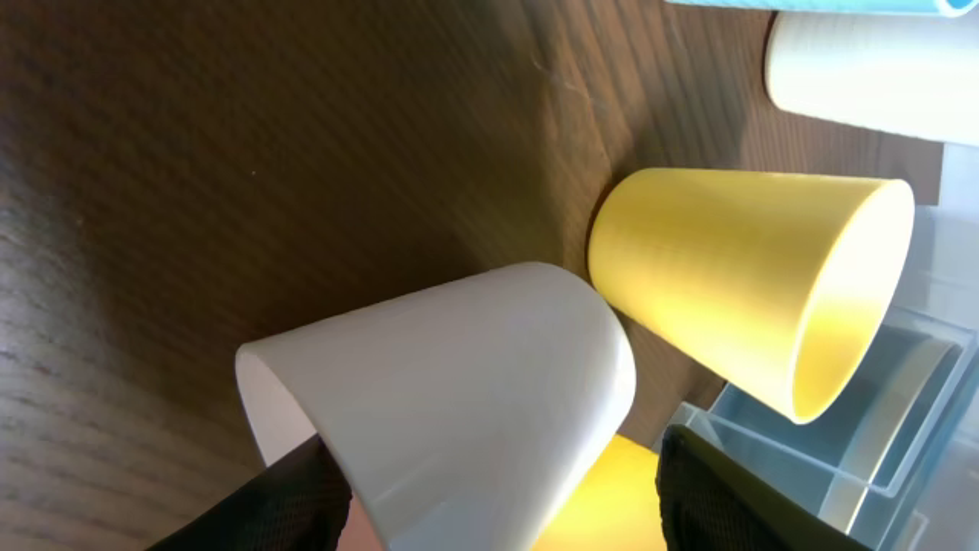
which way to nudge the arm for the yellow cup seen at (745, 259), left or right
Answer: right
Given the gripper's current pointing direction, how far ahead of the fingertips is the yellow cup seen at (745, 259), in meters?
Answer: approx. 0.054 meters
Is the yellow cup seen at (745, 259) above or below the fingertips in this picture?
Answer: above
